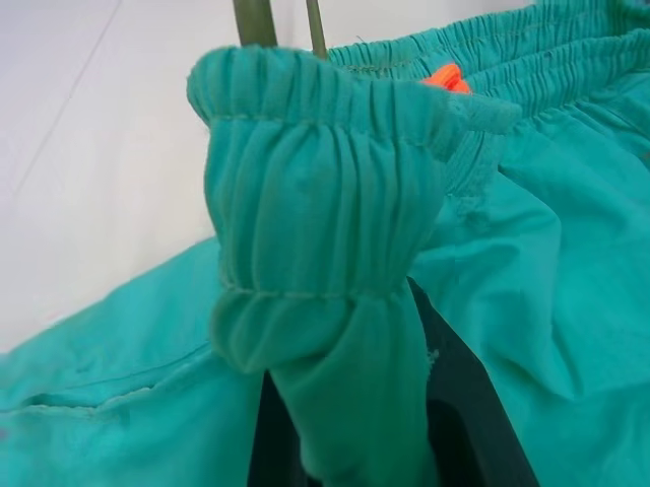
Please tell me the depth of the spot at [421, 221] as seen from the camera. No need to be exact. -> Relative to the camera, the spot at [421, 221] sits at a depth of 6 centimetres.
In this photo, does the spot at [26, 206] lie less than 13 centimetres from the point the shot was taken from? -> No
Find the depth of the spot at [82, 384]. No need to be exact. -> Relative to the camera, the spot at [82, 384] sits at a depth of 14 centimetres.
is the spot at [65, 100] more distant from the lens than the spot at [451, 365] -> Yes
